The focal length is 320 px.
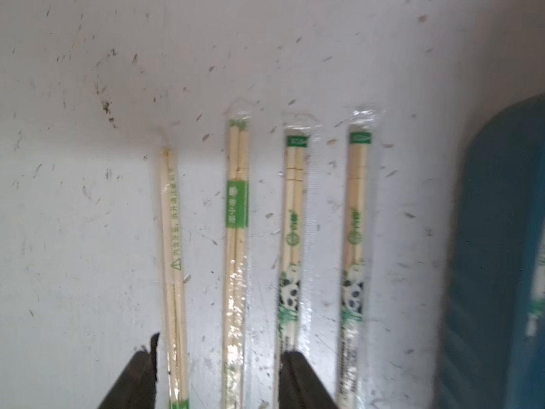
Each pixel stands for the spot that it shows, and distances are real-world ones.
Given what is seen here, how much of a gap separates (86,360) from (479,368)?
0.743 feet

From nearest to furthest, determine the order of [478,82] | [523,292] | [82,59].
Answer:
[523,292]
[82,59]
[478,82]

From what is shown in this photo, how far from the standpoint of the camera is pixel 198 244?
0.646ft

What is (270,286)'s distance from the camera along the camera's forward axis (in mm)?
205

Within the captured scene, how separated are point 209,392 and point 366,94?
7.89 inches

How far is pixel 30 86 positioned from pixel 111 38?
60mm

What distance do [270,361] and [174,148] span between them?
14.1cm

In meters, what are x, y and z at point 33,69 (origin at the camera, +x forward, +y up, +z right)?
(0.173, 0.080, -0.151)

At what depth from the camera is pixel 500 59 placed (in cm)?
20.0

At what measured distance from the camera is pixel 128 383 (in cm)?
7.5

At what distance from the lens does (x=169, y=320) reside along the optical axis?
199 mm

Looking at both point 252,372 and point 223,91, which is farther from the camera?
point 252,372

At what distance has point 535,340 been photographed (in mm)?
219

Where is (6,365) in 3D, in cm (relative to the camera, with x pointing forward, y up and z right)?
(19.3, -10.3, -18.1)

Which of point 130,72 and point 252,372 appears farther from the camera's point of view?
point 252,372

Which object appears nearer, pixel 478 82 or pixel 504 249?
pixel 504 249

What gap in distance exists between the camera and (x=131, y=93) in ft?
0.595

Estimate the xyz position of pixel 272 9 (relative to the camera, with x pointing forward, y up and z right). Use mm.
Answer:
(184, 108, -1)

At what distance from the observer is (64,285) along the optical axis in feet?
0.626

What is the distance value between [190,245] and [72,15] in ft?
0.500

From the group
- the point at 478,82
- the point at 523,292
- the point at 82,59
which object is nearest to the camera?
the point at 523,292

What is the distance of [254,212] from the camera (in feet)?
0.648

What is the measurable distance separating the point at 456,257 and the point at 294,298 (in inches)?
3.76
